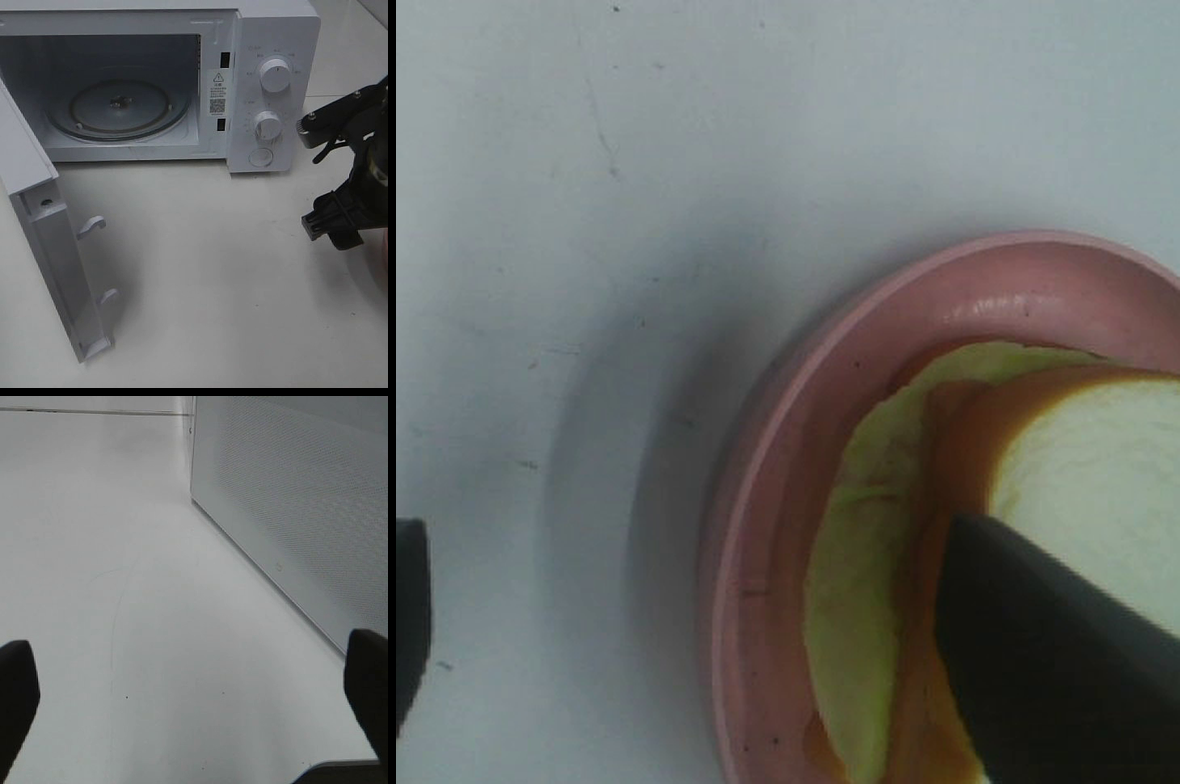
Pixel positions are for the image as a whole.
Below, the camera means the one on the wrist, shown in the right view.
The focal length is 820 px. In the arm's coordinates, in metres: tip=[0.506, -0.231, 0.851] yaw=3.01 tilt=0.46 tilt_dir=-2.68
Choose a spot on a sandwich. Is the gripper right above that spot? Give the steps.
Sandwich: at (1085, 491)
Going straight down, the gripper lands at: (529, 444)
Offset right in the image ~ 0.128 m
Offset up in the image ~ -0.010 m
Image right, in the arm's axes = (cos(yaw), sin(yaw)) = (cos(3.01), sin(3.01)) = (-0.991, 0.131)
Image up, in the arm's axes = (-sin(yaw), cos(yaw)) = (-0.131, -0.991)
Move = offset right * image right + offset up * image up = 0.128 * (-0.991, 0.131) + (-0.010) * (-0.131, -0.991) = (-0.126, 0.027) m
Goal = tip + move = (0.506, -0.231) + (-0.126, 0.027) = (0.380, -0.204) m
Length of the move = sqrt((-0.126)**2 + 0.027**2) = 0.129 m
Lined up (within 0.02 m)? 0.129 >= 0.02, so no
